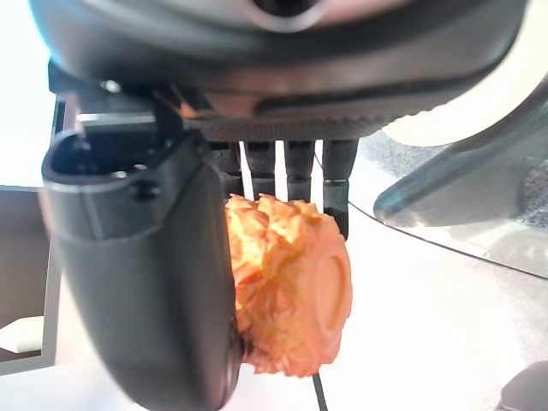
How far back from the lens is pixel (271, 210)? I'd estimate 113 millimetres.
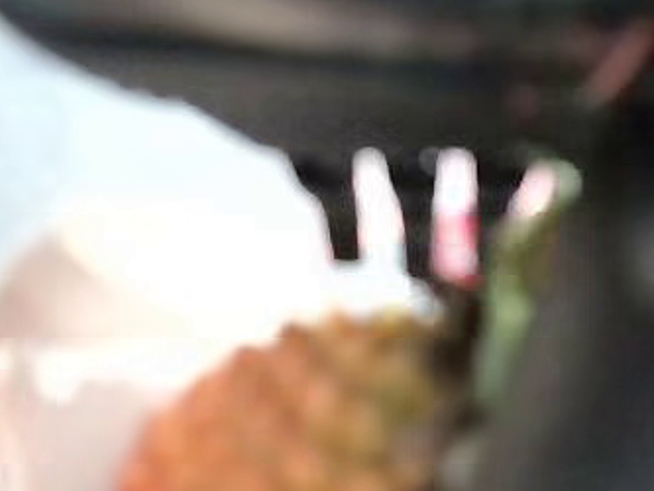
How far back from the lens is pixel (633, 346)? I'd estimate 50 millimetres.
